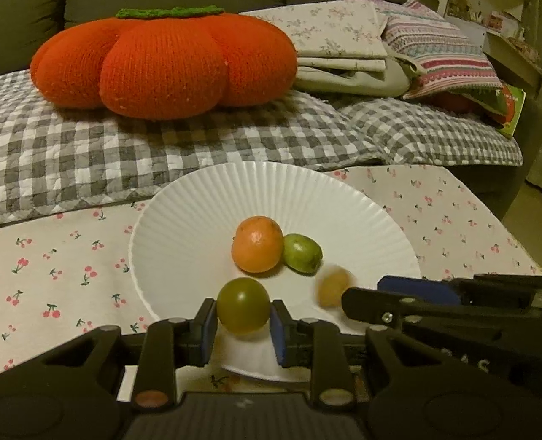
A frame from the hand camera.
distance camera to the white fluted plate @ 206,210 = 0.253m.
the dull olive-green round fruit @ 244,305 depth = 0.140m.
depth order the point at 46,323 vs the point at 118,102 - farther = The point at 118,102.
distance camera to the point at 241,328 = 0.142m.
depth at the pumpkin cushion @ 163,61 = 0.250m.
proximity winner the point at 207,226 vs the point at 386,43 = The point at 207,226.
